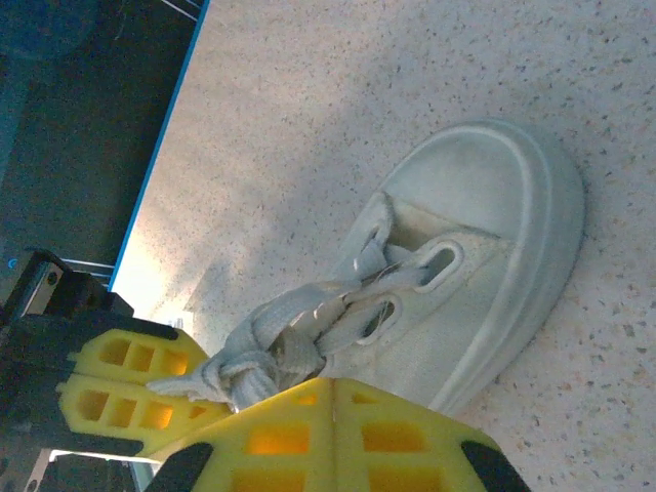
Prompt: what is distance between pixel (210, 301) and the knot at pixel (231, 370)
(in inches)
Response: Straight line: 10.6 inches.

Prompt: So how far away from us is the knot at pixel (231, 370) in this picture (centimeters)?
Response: Somewhere near 13.9 centimeters.

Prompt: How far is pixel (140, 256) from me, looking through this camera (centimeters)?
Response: 57.6 centimeters.

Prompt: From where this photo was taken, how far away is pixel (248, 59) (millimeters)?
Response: It's roughly 439 millimeters from the lens.

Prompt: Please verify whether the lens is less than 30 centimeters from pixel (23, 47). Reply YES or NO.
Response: NO

